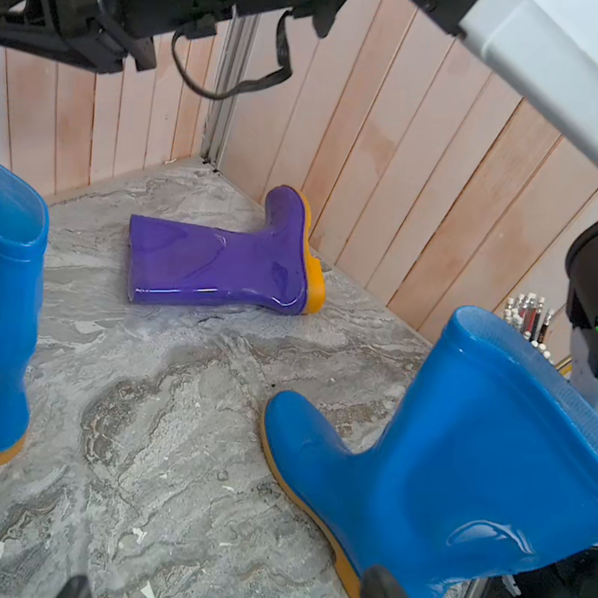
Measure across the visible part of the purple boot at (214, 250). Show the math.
Actual span ~ 25.1 cm
Endpoints: (131, 250), (309, 250)
Span in pixels = 309 - 131 = 178 px
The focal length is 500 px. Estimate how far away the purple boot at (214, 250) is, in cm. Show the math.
Depth = focal length * actual span / span in pixels = 500 * 25.1 / 178 = 70.5 cm
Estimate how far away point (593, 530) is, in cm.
30.9
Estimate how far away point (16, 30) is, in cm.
24.3
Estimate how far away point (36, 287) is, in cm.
32.8
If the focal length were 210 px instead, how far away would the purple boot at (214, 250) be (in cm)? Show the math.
Depth = focal length * actual span / span in pixels = 210 * 25.1 / 178 = 29.6 cm
